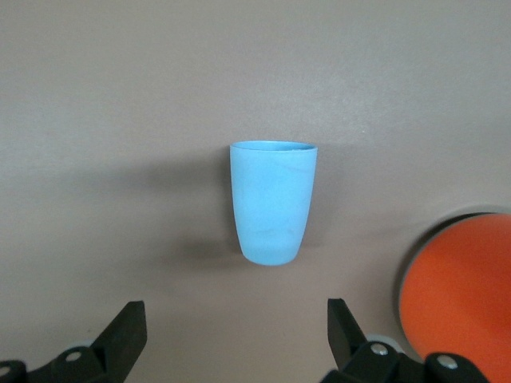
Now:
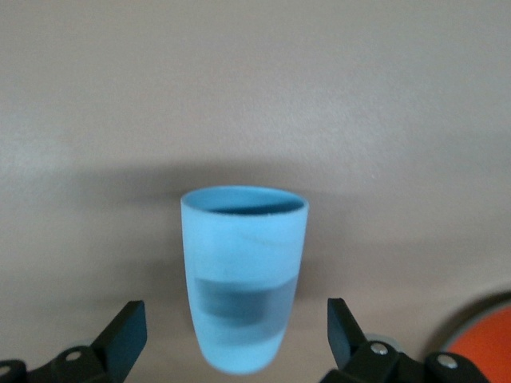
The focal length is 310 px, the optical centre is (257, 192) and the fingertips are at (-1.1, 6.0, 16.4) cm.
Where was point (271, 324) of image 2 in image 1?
[293, 227]
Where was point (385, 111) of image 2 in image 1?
[372, 83]
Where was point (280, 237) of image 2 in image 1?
[300, 165]
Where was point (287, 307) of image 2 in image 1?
[304, 216]
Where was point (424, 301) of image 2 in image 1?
[403, 224]
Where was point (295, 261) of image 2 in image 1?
[310, 184]
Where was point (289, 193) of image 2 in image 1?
[303, 143]
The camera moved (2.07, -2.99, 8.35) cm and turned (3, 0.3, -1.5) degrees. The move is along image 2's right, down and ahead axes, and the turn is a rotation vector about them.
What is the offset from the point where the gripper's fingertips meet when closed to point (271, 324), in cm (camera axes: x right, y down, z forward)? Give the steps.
Same point in image 1: (293, 227)
Lens distortion: small
With the camera's turn undone = (293, 227) rotated by (-3, -0.3, 1.5) degrees = (290, 244)
Shift in y = 244 - 324 = -80 px
Pixels from centre = 244 - 192 = 52 px
Depth = (focal length * move down - pixels from centre * move ahead) / shift = (310 * (-2.99) - 52 * 8.35) / (-80) = (-926.9 - 434.2) / (-80) = -1361.1 / (-80) = 17.0 cm
Right of the camera = (x - centre x) * depth / focal length = (271 - 257) * 17.0 / 310 = 0.8 cm
Down from the camera = (y - centre y) * depth / focal length = (324 - 192) * 17.0 / 310 = 7.2 cm
From the fingertips = (right, down, depth) - fingertips = (0.8, 7.2, 17.0) - (-1.1, 6.0, 16.4) = (1.9, 1.2, 0.6) cm
Would closing now pinch that exact spot? maybe
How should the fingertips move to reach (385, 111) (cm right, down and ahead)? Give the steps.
Same point in image 1: (372, 83)
Lens distortion: small
With the camera's turn undone = (372, 83) rotated by (-3, -0.3, 1.5) degrees = (371, 104)
Shift in x = 371 - 385 = -14 px
Pixels from centre = 371 - 257 = 114 px
Depth = (focal length * move right - pixels from centre * move ahead) / shift = (310 * 2.07 - 114 * 8.35) / (-14) = (641.7 - 951.9) / (-14) = -310.2 / (-14) = 22.2 cm
Right of the camera = (x - centre x) * depth / focal length = (385 - 257) * 22.2 / 310 = 9.2 cm
Down from the camera = (y - centre y) * depth / focal length = (111 - 192) * 22.2 / 310 = -5.8 cm
From the fingertips = (right, down, depth) - fingertips = (9.2, -5.8, 22.2) - (-1.1, 6.0, 16.4) = (10.3, -11.8, 5.8) cm
Would closing now pinch that exact spot? no
